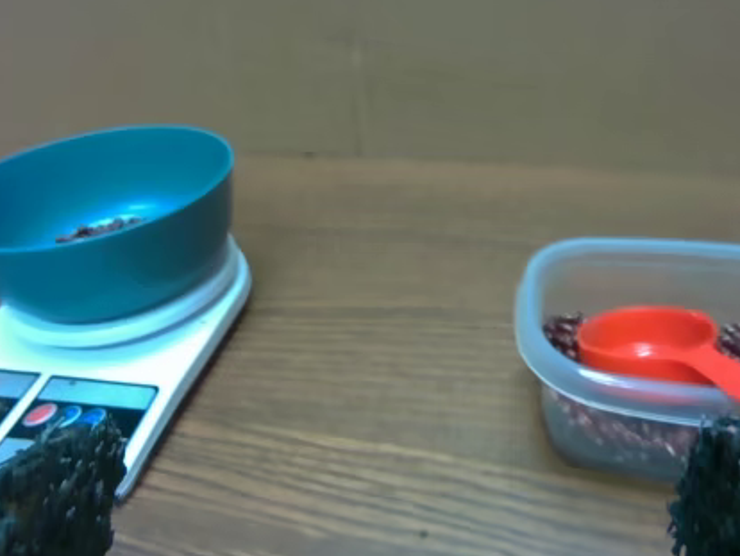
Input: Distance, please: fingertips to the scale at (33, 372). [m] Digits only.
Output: 0.314
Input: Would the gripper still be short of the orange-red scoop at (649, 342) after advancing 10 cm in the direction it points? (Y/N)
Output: Y.
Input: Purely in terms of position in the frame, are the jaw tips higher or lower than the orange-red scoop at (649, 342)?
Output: Lower.
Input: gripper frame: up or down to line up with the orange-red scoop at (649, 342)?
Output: down
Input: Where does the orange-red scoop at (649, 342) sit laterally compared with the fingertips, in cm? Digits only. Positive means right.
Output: 12.5
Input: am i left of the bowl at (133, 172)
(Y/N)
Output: N.
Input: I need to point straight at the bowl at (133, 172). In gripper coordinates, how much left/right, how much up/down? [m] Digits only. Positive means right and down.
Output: (-0.205, 0.059)
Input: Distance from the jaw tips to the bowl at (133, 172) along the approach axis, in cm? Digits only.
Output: 33.6
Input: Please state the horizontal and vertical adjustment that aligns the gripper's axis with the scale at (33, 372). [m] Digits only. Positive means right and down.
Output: (-0.212, 0.130)
